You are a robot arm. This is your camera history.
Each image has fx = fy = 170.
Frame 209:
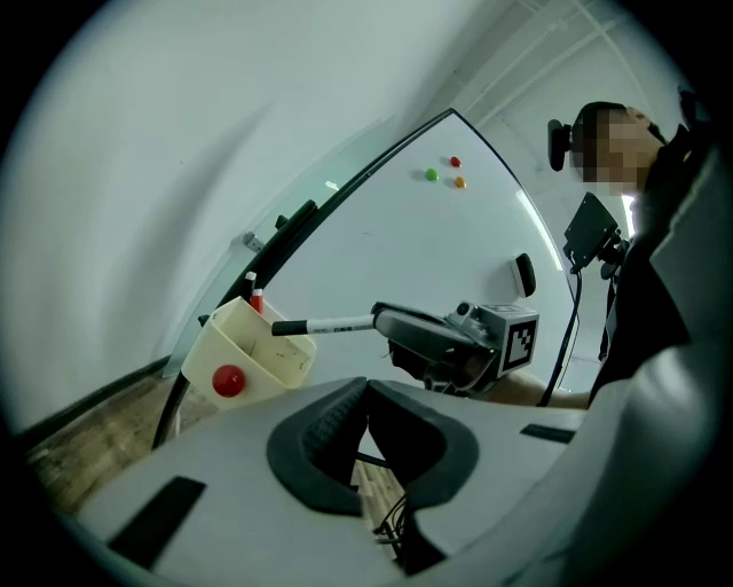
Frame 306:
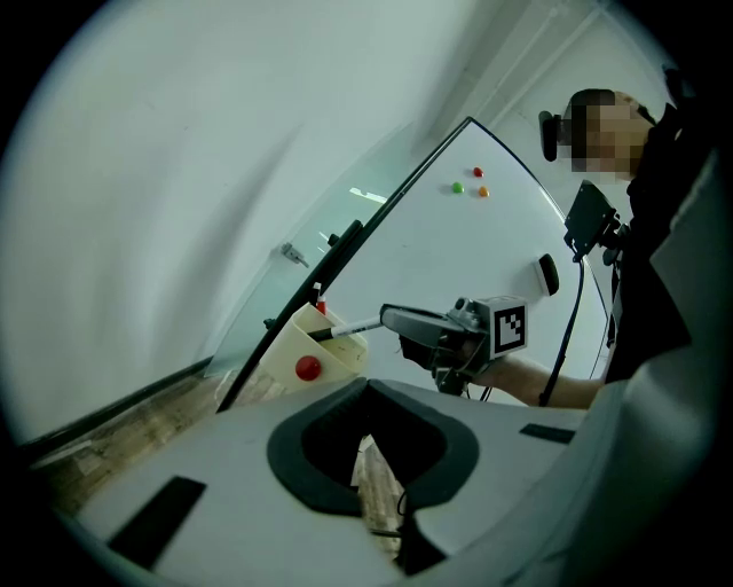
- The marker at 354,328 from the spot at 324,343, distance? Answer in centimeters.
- about 6.7 cm
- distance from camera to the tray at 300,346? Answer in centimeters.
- about 20.4 cm
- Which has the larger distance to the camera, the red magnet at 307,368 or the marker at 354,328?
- the marker
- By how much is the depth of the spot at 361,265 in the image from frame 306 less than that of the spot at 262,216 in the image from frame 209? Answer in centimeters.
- 46.5 cm
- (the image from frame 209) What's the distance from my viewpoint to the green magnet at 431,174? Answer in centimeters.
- about 30.1 cm
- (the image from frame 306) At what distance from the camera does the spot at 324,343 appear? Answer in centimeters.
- about 25.4 cm
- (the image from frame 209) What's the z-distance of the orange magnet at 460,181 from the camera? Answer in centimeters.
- about 32.2 cm
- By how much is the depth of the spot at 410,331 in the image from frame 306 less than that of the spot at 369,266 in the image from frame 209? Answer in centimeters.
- 8.0 cm
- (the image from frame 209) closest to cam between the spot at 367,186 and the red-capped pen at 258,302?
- the red-capped pen at 258,302
